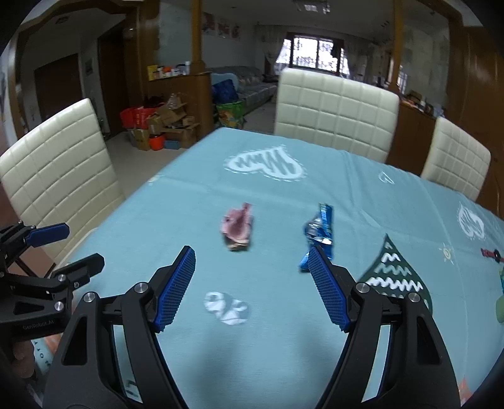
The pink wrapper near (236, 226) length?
5 cm.
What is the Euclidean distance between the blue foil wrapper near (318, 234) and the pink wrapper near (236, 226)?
10 cm.
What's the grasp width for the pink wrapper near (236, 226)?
4 cm.
